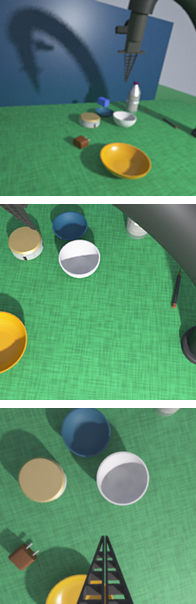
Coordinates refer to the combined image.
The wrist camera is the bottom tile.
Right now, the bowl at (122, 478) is 22 cm from the gripper tips.
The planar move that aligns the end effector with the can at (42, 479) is 11 cm to the left and 2 cm up.
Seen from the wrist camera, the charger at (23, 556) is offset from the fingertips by 16 cm to the left.
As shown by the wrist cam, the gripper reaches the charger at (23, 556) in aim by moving down.
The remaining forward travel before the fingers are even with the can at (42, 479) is 17 cm.
